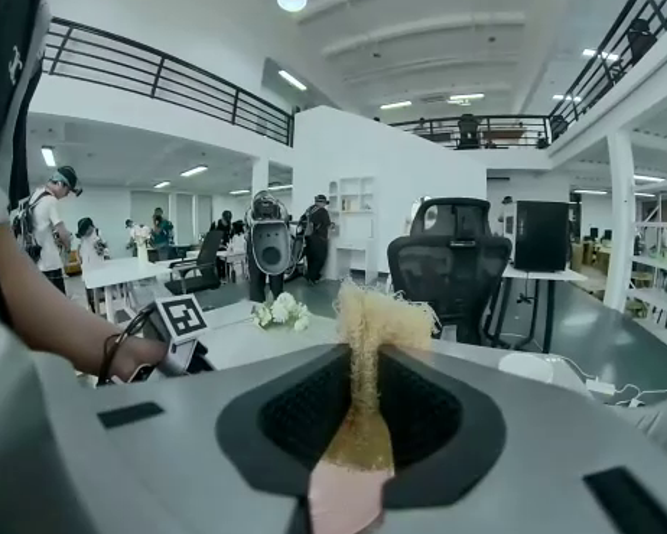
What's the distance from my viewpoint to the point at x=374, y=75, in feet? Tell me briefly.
Approximately 15.0 feet.
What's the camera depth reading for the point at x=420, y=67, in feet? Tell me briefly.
About 12.8 feet.
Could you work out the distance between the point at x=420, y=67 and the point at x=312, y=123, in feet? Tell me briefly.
The distance is about 11.3 feet.
